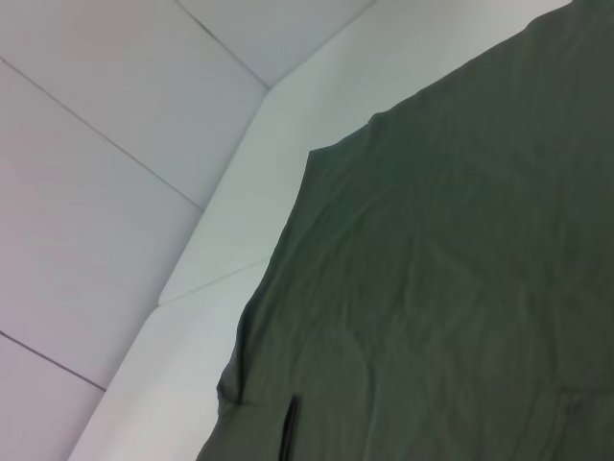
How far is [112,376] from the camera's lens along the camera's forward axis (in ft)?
3.19

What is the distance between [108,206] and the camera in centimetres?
102.2

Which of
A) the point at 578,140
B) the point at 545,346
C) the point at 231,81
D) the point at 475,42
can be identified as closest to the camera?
the point at 545,346

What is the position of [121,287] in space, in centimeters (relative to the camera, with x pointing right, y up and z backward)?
(-33.1, -9.1, -101.2)

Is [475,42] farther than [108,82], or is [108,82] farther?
[108,82]

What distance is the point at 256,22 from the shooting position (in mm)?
1154

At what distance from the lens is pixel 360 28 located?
105.7 centimetres

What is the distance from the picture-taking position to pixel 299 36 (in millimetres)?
1152

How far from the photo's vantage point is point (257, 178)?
99.9 centimetres

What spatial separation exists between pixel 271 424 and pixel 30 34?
32.01 inches

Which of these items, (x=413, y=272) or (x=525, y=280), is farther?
(x=413, y=272)

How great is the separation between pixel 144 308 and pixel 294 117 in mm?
431

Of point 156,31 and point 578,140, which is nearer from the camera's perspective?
point 578,140

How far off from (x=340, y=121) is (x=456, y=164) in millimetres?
343

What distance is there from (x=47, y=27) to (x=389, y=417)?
916 millimetres

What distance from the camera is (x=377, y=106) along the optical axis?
0.77 meters

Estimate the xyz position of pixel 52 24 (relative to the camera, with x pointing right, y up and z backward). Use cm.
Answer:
(-44.7, 36.1, -100.9)

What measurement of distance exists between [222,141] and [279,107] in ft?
0.47

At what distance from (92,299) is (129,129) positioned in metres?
0.32

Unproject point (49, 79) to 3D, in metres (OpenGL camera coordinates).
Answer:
(-0.444, 0.262, -0.990)

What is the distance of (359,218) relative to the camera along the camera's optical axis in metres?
0.61

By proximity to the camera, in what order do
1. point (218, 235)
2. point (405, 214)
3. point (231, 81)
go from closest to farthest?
point (405, 214), point (218, 235), point (231, 81)

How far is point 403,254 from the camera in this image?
0.52 meters
